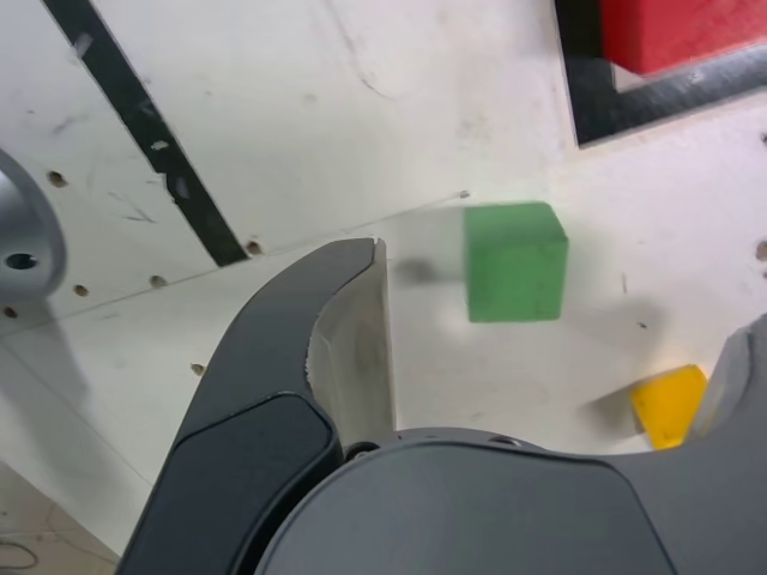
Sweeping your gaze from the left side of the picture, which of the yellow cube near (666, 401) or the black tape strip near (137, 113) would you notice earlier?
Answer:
the black tape strip
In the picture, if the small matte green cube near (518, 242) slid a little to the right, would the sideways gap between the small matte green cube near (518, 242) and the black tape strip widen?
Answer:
yes
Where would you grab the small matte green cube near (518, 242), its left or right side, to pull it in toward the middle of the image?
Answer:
left
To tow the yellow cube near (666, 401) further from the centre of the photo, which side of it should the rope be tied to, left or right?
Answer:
right
